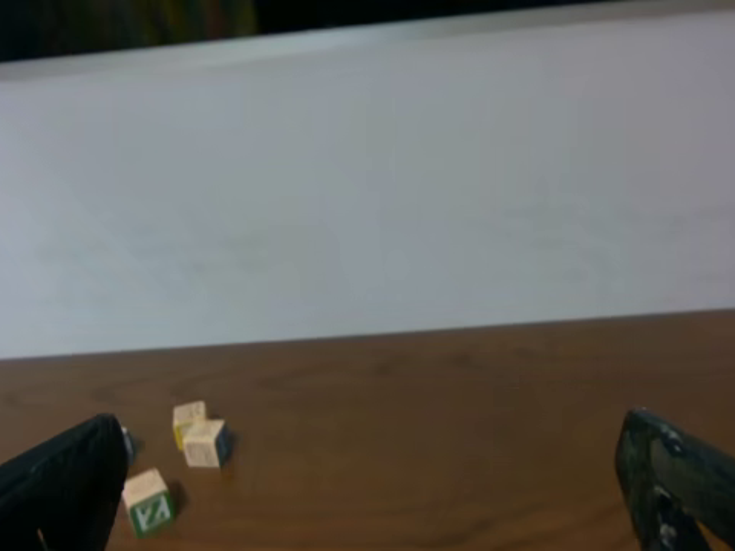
Say the depth of pixel (308, 179). A rough figure will do.
Answer:
Depth: 59 cm.
For my depth test, please say which of pixel (406, 484) and pixel (556, 205) is the farther object.
Answer:
Looks like pixel (556, 205).
What is the depth value of pixel (643, 498)? A rough figure will do.
Answer:
That's 9 cm.
